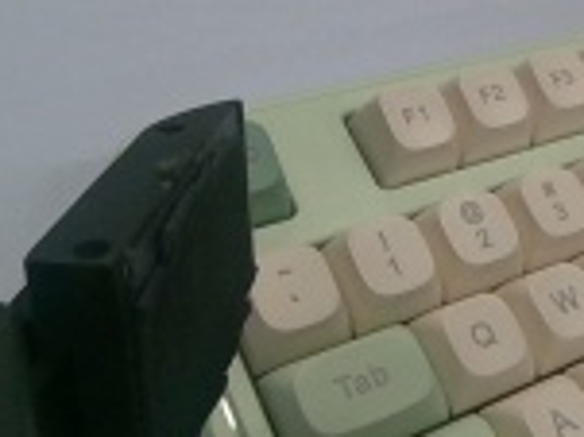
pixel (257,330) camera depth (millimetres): 140
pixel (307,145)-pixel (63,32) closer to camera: pixel (307,145)
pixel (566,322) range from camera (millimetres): 148
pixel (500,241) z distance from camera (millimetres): 153
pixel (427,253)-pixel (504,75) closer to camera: pixel (427,253)
